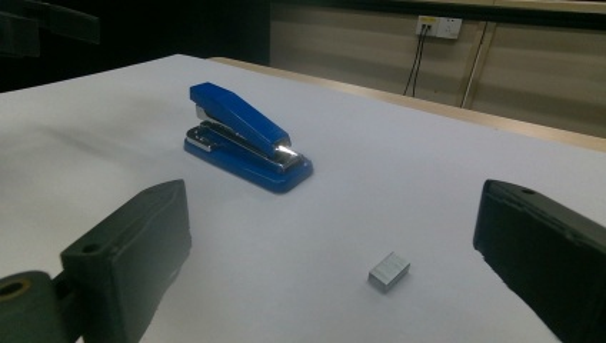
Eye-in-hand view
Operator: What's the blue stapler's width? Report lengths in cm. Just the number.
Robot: 5.8
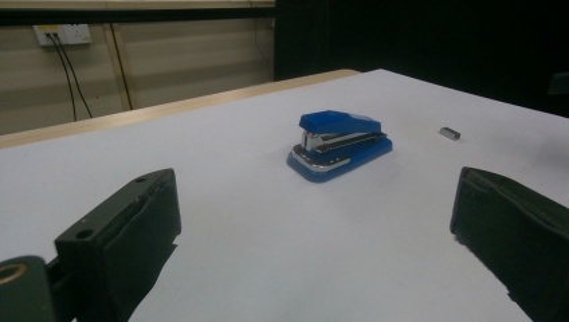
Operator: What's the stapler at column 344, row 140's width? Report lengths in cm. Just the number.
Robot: 7.1
